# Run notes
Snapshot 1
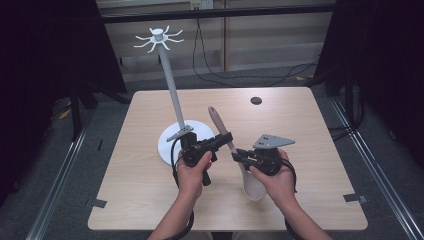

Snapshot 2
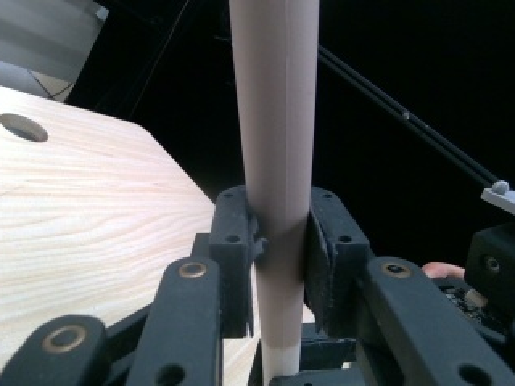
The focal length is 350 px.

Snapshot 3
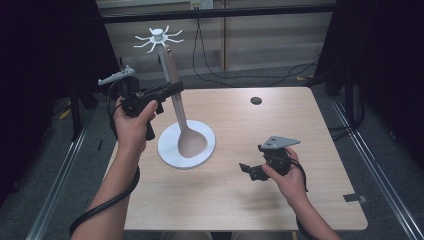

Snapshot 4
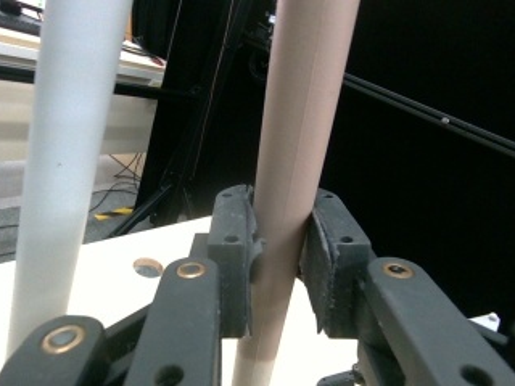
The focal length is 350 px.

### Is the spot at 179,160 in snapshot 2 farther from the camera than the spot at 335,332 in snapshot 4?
yes

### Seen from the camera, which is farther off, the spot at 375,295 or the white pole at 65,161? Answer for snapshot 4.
the white pole at 65,161

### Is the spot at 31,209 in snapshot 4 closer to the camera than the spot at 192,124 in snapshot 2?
yes

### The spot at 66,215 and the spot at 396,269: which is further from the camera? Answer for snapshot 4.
the spot at 66,215

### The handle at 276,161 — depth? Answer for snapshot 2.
approx. 0.081 m

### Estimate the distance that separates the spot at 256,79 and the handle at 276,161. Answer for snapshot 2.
approx. 0.019 m

